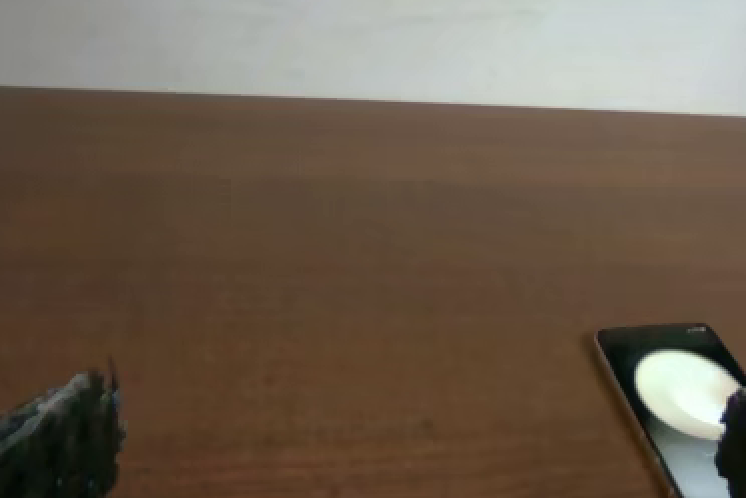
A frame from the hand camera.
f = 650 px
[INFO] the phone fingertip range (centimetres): 27
